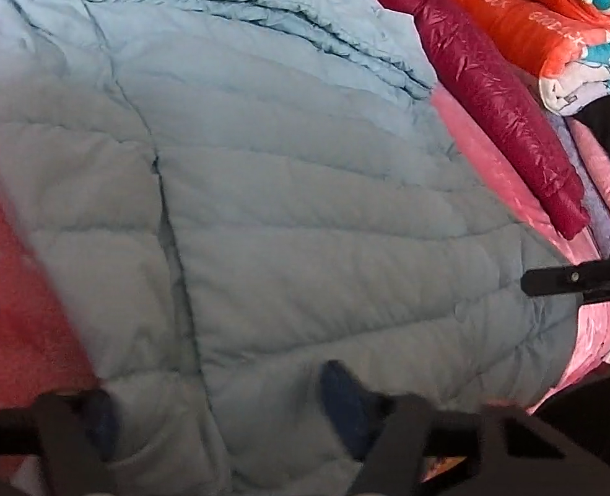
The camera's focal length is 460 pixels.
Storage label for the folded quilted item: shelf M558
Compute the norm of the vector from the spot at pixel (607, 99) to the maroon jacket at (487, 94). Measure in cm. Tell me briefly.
roughly 45.0 cm
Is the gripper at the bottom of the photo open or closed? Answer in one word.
Open
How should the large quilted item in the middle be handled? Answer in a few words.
Grip gently, avoid snagging the fabric
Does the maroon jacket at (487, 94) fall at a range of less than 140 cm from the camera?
Yes
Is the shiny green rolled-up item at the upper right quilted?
The shiny rolled-up item at the upper right is quilted, but it is maroon, not green.
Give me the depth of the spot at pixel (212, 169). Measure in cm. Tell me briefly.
About 18.2 cm from the camera.
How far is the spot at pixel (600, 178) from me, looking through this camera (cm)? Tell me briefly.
About 79.0 cm from the camera.
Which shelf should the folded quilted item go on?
The folded quilted item should go on shelf M558.
